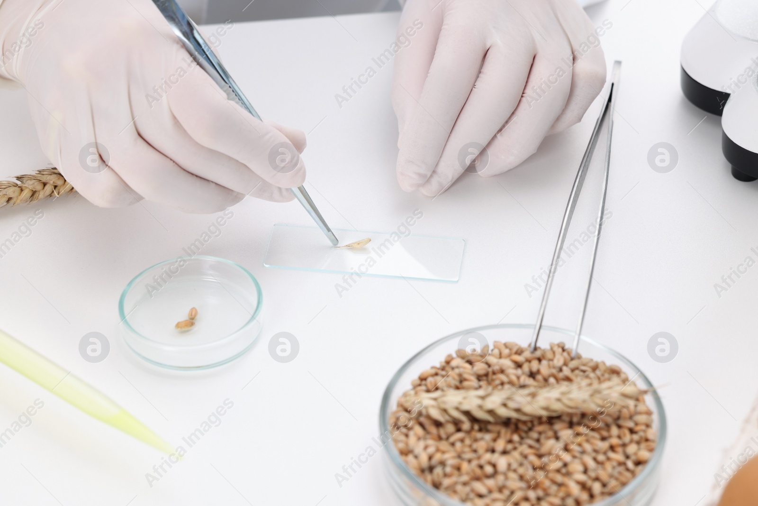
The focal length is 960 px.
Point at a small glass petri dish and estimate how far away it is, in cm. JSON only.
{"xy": [173, 305], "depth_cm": 36.5}
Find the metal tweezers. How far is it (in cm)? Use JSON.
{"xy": [572, 206], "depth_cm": 38.2}
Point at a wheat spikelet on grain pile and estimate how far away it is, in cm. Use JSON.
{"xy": [525, 401], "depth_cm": 29.0}
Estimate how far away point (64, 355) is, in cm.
35.0
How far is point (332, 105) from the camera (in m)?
0.466
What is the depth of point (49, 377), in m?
0.331
